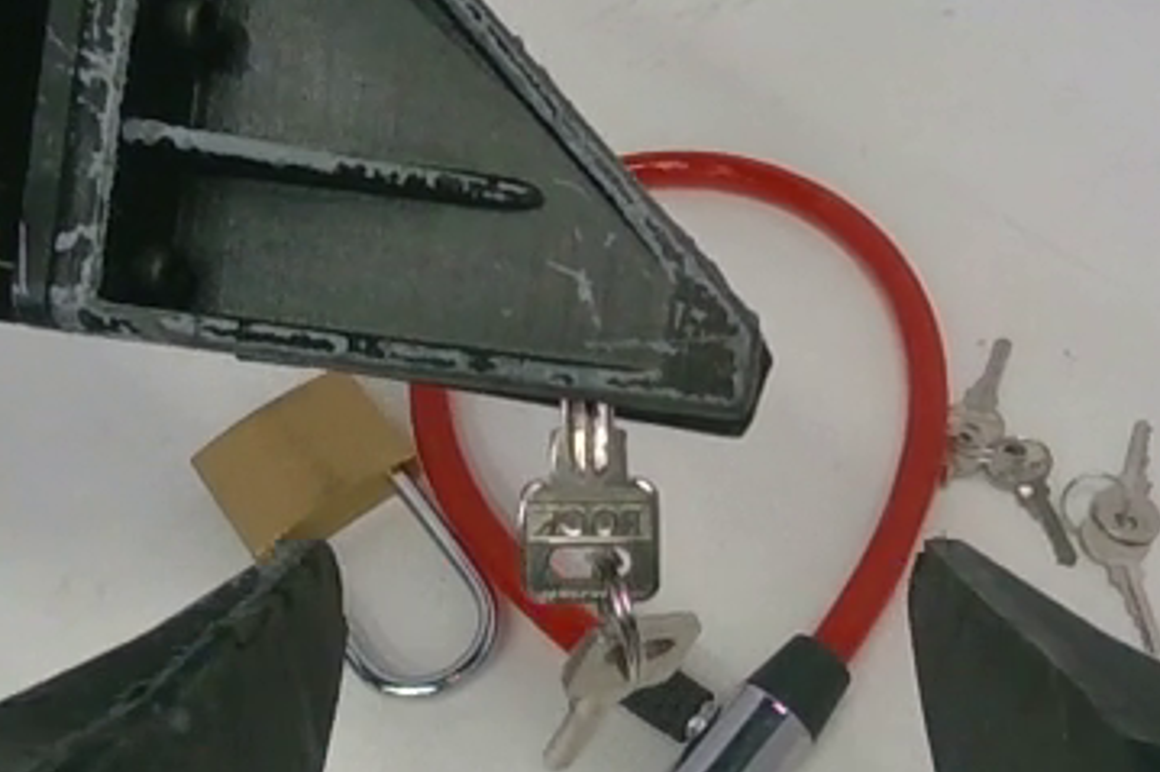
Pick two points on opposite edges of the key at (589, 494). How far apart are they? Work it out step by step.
Real size ≈ 2.5 cm
Edge pixels: (589, 405), (589, 602)
Size in the image = 602 − 405 = 197 px
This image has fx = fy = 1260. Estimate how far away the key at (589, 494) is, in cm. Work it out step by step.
Depth = focal length × real size / size in the image = 1260 × 2.5 / 197 = 16.0 cm
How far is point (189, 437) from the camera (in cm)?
41.3
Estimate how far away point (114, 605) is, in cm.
37.8
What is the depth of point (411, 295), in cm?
15.7
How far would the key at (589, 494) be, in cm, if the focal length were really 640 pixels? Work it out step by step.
Depth = focal length × real size / size in the image = 640 × 2.5 / 197 = 8.1 cm
